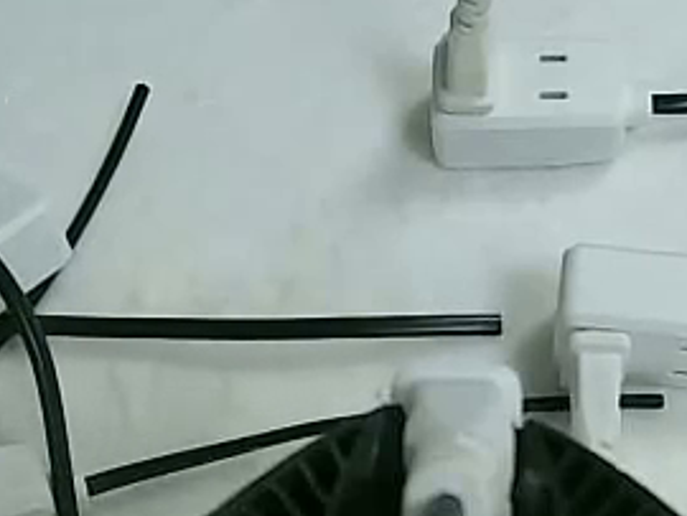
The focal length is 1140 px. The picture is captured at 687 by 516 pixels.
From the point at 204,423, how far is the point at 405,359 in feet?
0.16

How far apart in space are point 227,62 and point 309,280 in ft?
0.26

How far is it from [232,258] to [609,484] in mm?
194

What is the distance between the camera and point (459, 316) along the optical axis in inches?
10.97

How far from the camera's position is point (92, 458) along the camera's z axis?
0.28 metres

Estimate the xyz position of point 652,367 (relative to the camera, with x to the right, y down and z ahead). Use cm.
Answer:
(7.1, 2.5, 25.8)

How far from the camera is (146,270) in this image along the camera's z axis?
305 mm

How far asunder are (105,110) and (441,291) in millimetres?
113

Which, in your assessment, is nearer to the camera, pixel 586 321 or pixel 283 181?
pixel 586 321

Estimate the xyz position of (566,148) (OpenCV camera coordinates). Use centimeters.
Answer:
(5.6, -2.8, 28.8)

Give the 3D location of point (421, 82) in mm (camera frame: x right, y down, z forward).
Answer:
(22, -50, 327)

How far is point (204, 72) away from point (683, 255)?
0.15 metres

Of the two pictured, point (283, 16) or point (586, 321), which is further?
point (283, 16)

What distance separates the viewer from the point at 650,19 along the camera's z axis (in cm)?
32.7

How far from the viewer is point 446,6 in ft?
1.12

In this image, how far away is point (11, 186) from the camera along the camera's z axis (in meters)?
0.31

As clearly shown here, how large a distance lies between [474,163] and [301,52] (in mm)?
70

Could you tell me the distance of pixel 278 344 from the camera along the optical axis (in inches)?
11.30

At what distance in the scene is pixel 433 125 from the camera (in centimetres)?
29.3

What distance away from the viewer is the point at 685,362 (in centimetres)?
25.5
